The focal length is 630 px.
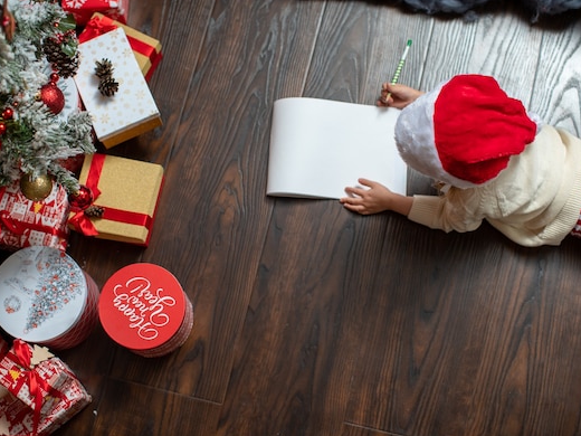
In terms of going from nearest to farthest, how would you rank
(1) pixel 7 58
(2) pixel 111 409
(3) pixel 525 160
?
(1) pixel 7 58
(3) pixel 525 160
(2) pixel 111 409

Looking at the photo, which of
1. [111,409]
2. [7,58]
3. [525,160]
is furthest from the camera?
[111,409]

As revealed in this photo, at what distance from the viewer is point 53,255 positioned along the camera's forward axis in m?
1.11

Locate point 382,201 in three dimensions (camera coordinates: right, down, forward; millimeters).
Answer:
(172, -30, 1169)

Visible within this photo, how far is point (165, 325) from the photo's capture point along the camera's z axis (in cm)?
107

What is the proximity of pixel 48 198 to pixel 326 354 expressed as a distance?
0.57m

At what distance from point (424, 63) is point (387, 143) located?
19cm

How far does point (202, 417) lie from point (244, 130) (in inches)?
21.8

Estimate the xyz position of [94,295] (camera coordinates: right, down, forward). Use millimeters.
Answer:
(-356, 141, 1142)

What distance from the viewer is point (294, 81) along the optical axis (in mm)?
1256

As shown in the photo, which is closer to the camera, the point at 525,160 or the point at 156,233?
the point at 525,160

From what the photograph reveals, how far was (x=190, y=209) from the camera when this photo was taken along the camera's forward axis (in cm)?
123

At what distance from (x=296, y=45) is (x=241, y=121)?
19 centimetres

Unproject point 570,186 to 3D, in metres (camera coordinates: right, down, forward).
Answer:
(0.47, -0.05, 1.05)

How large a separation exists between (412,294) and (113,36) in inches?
29.1

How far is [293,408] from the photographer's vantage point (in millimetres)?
1157

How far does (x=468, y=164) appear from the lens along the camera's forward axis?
34.0 inches

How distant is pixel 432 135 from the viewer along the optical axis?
858 mm

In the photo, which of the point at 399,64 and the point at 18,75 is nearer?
the point at 18,75

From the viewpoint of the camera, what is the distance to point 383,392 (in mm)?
1155

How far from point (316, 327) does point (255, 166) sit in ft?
1.10

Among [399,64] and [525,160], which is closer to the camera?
[525,160]

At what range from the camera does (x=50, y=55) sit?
1069mm
